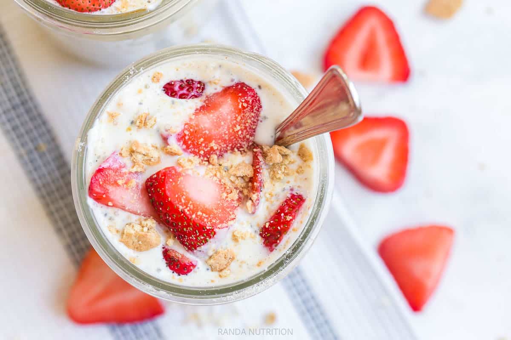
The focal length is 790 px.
Please give distance of the glass jar rim at (234, 286) from the creamy yogurt at (176, 119).
Options: 28.5 cm | 13.0 cm | 5.9 cm | 2.7 cm
-> 5.9 cm
Give me the range from the camera to the granola crumb at (141, 235).
Options: 18.0 cm | 25.9 cm
-> 25.9 cm
Estimate the distance from the camera to the sliced strawberry at (107, 296).
Options: 54.7 cm | 162.4 cm | 31.7 cm | 94.2 cm
-> 31.7 cm
Say the depth of the creamy yogurt at (176, 119).
Options: 11.8 cm | 26.3 cm | 17.6 cm | 39.3 cm
-> 26.3 cm
depth from camera for the metal spoon
Options: 37.1 cm | 23.7 cm
-> 23.7 cm
Does the spot at (300, 31) appear deeper in the image than the glass jar rim at (234, 286)?
Options: No | Yes
-> Yes
